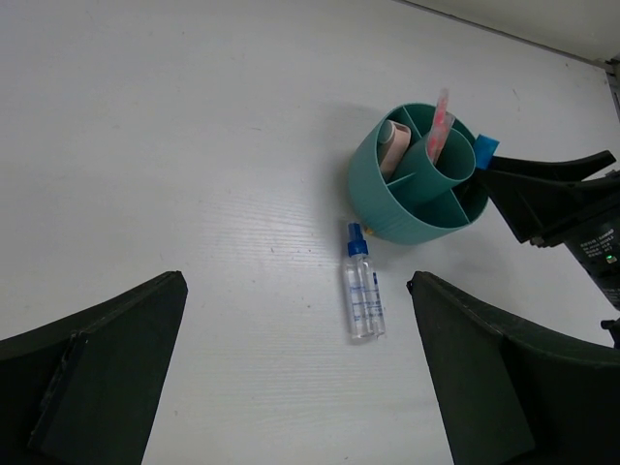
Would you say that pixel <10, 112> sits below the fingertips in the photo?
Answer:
No.
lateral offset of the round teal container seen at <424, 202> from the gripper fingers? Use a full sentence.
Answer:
Seen from the wrist camera, the round teal container seen at <424, 202> is offset from the fingertips by 13.4 centimeters to the right.
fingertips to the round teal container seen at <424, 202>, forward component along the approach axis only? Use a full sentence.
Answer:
In the pointing direction, the distance still to close between the jaws and the round teal container seen at <424, 202> is 22.0 centimeters.
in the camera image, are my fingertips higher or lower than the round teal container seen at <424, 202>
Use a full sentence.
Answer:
In the camera image, the fingertips appear lower than the round teal container seen at <424, 202>.
